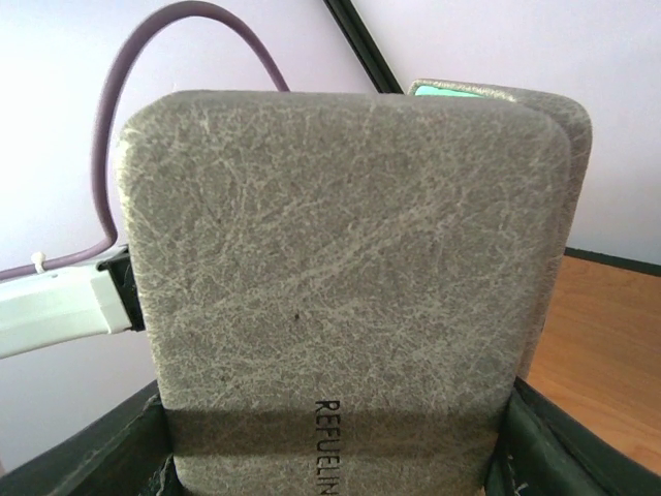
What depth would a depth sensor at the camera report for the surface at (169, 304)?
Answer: 0.06 metres
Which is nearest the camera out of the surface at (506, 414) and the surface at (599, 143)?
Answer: The surface at (506, 414)
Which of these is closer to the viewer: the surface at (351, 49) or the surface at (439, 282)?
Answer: The surface at (439, 282)
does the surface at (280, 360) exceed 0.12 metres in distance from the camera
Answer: No
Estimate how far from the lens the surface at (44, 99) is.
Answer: 0.55 metres
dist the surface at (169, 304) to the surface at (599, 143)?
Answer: 0.52 metres
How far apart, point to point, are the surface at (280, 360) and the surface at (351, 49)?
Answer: 0.74 metres
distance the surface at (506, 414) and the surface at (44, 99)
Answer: 0.69 metres
